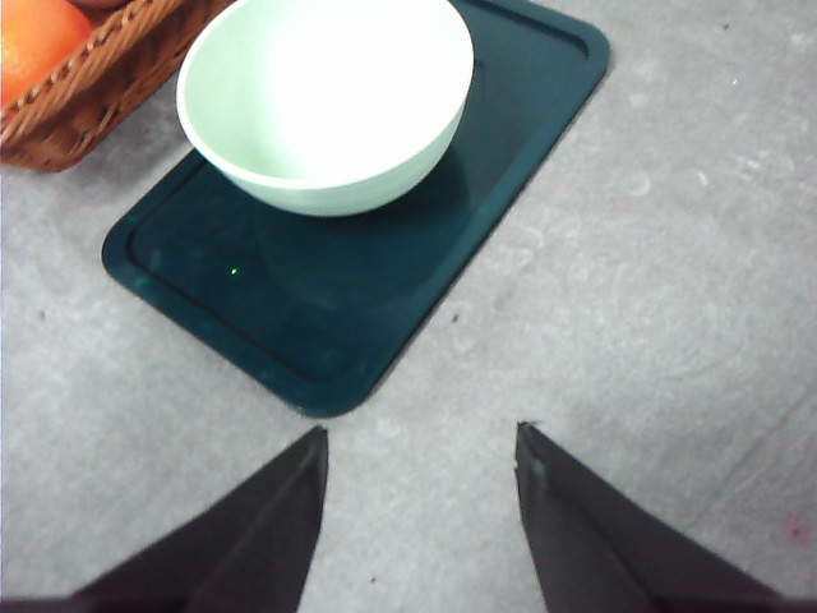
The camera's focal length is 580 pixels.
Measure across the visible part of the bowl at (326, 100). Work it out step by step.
Actual size ≈ 12.7 cm
Opposite edges: (176, 108), (464, 108)
Size in pixels = 464 − 176 = 288 px
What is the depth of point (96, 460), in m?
0.253
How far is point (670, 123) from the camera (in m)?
0.308
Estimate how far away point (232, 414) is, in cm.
25.8
